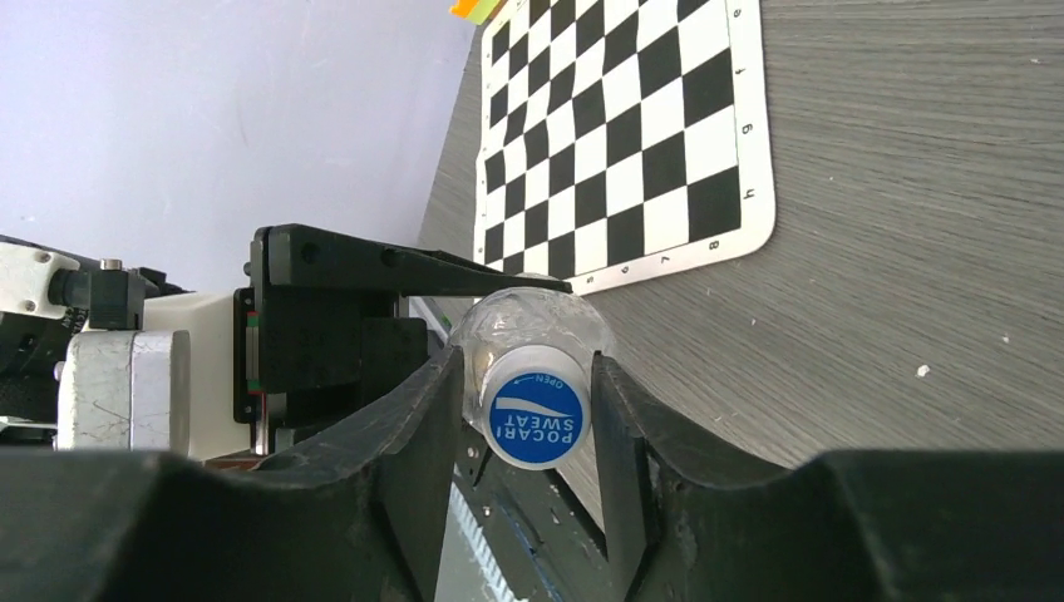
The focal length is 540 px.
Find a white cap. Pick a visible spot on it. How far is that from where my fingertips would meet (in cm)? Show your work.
Where the fingertips would meet: at (523, 364), depth ≈ 14.9 cm
White cap: at (533, 400), depth ≈ 14.1 cm
Ahead = object depth - fingertip depth = 14.1 - 14.9 = -0.8 cm
Right of the fingertips ≈ 0.3 cm
Down from the fingertips ≈ 0.9 cm
Straight-line distance = √(ahead² + right² + down²) = √((-0.8)² + 0.3² + 0.9²) = 1.2 cm
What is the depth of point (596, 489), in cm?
37.0
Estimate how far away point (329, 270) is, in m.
0.198
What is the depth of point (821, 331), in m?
0.251
